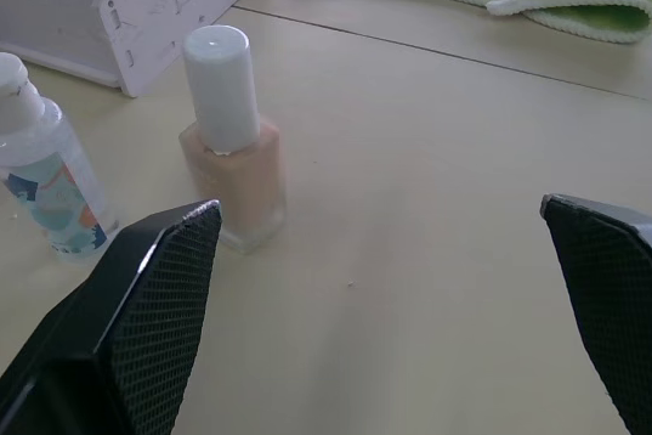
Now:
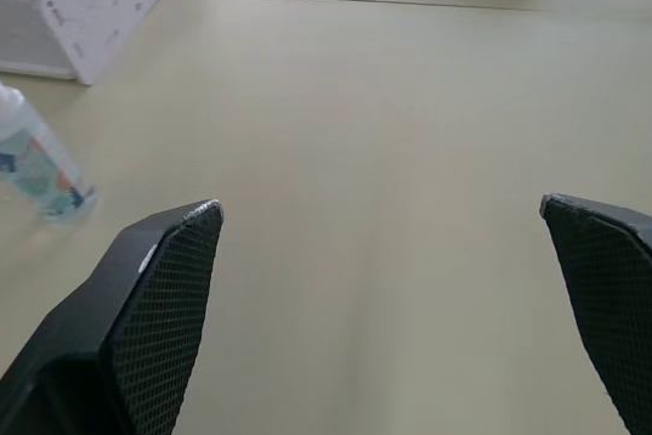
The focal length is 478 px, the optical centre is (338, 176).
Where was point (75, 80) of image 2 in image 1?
[120, 90]
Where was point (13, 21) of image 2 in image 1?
[66, 15]
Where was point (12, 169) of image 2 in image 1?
[32, 198]
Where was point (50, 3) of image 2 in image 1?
[111, 2]
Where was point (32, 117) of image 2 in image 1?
[67, 137]
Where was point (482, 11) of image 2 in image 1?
[578, 89]
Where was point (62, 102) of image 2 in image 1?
[100, 112]
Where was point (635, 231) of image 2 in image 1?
on the gripper
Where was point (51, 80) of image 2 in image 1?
[92, 84]
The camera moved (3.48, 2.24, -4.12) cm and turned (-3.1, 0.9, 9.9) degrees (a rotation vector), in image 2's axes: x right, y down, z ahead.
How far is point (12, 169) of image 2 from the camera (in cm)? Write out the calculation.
Match in image 1: (32, 198)
Lens distortion: small
With the camera's turn undone = (32, 198) rotated by (3.1, -0.9, -9.9) degrees = (29, 226)
Parallax in y = 226 - 169 = 57 px
Pixels from centre = 226 - 176 = 50 px
Depth = (focal length * move down - pixels from centre * move ahead) / parallax = (478 * 2.24 - 50 * (-4.12)) / 57 = (1070.72 - (-206)) / 57 = 1276.72 / 57 = 22.4 cm
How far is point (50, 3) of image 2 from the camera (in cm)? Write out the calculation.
Match in image 1: (111, 2)
Lens distortion: small
With the camera's turn undone = (111, 2) rotated by (3.1, -0.9, -9.9) degrees = (68, 15)
Parallax in x = 68 - 50 = 18 px
Pixels from centre = 68 - 338 = -270 px
Depth = (focal length * move right - pixels from centre * move ahead) / parallax = (478 * 3.48 - (-270) * (-4.12)) / 18 = (1663.44 - 1112.4) / 18 = 551.04 / 18 = 30.6 cm
